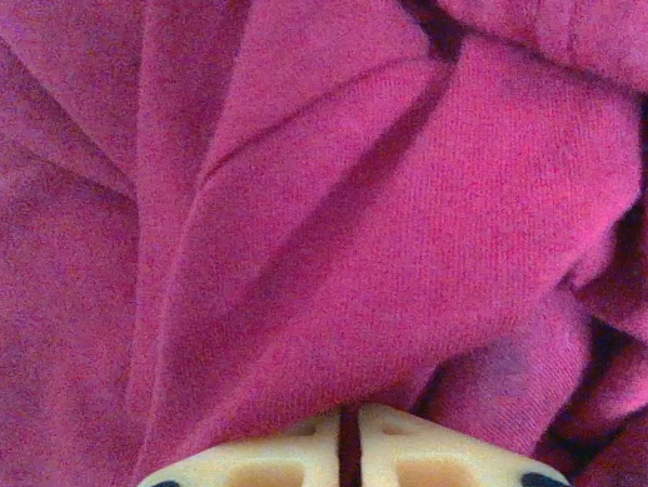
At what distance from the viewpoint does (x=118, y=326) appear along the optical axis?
13.6 centimetres

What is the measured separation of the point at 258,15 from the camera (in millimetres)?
91

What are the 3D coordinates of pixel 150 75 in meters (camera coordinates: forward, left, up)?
(0.110, 0.039, 0.037)

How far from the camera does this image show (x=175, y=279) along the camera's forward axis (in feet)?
0.296

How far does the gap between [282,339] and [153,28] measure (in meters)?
0.075

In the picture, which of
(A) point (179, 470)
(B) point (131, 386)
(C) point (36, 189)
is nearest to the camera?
(A) point (179, 470)

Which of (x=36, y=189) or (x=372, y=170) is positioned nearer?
(x=372, y=170)

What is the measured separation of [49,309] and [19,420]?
0.109 ft

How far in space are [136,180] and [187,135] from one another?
18 millimetres

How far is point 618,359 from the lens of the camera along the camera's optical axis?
0.284ft

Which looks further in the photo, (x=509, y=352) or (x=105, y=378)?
(x=105, y=378)

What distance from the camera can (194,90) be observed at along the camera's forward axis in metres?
0.107

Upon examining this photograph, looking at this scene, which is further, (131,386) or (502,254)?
(131,386)

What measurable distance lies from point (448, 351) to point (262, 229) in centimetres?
3.8

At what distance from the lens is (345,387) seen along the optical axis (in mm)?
77

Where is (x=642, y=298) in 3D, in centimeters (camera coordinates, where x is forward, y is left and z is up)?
(7.9, -5.3, -0.9)

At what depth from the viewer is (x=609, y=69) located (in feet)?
0.240

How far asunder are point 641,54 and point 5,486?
7.31 inches

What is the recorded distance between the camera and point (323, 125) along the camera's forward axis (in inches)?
3.33

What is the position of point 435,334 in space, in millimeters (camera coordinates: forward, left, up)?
(76, -18, -14)

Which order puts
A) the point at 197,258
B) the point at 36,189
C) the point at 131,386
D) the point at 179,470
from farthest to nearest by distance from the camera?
the point at 36,189
the point at 131,386
the point at 197,258
the point at 179,470

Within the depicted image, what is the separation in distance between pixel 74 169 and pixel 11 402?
0.070m

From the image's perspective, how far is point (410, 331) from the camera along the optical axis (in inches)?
2.98
